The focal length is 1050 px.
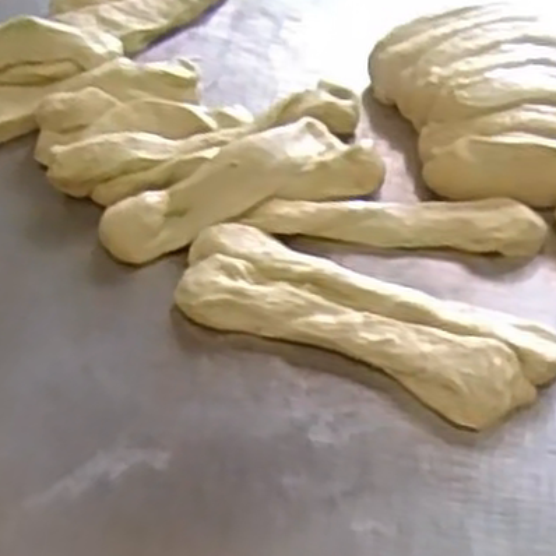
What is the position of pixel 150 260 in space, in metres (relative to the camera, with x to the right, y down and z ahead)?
(-0.073, -0.010, 0.596)

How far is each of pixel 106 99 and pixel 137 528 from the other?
294mm

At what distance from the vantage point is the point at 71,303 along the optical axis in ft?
1.91

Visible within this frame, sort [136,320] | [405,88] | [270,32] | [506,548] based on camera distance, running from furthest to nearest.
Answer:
[270,32] → [405,88] → [136,320] → [506,548]

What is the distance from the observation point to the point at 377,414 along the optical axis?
0.52m

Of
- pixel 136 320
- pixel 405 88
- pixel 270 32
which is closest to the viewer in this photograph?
pixel 136 320

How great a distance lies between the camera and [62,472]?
0.50 metres

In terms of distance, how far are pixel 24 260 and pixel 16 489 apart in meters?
0.17

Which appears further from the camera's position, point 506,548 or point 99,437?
point 99,437

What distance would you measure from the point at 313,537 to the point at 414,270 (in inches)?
7.08

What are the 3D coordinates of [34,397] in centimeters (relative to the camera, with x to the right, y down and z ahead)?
(-12.5, 6.1, 53.3)

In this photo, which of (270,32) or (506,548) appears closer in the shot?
(506,548)

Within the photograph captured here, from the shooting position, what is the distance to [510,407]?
510mm

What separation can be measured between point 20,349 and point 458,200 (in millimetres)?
263

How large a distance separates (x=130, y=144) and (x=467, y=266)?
8.27 inches

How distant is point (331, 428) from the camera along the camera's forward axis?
51.4 centimetres

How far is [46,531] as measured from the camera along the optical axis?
478 millimetres

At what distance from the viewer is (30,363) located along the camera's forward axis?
55.2 centimetres

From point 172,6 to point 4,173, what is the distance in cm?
19.6

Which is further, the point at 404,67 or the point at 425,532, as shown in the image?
the point at 404,67

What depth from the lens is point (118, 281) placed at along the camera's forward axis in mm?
587

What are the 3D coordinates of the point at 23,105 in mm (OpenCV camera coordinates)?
(-166, -112, 684)

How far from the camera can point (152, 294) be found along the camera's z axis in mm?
581
